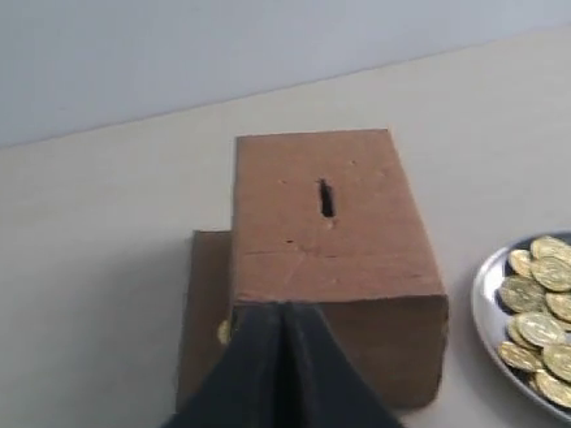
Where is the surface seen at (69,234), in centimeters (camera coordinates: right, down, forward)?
(-21.1, 2.0, 62.9)

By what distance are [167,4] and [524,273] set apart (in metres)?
0.467

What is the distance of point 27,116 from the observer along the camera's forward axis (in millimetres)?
740

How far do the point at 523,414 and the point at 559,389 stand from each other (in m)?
0.032

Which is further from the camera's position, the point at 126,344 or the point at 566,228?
the point at 566,228

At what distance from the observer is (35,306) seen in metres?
0.560

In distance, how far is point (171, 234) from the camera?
62.0 cm

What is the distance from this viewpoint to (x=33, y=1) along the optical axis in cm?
65.8

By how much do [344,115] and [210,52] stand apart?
0.587ft

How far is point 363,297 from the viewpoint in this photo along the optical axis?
40.2 centimetres

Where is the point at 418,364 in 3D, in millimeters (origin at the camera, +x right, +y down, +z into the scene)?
(89, 101, 437)

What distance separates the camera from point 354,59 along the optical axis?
840 mm

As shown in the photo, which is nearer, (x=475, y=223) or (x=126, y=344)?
(x=126, y=344)

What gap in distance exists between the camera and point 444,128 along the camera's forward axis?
73.6 centimetres

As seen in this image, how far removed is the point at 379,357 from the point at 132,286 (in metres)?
0.244

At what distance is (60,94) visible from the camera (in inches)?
28.96

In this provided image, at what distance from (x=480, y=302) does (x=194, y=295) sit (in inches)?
9.31

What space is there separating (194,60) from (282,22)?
117mm

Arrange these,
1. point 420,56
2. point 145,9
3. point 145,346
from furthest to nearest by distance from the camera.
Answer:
point 420,56 → point 145,9 → point 145,346

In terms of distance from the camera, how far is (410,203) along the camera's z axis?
46.8cm

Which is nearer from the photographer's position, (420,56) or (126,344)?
(126,344)

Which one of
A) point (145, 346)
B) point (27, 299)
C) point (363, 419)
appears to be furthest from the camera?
point (27, 299)

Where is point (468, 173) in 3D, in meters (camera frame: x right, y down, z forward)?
(0.191, -0.042, 0.670)
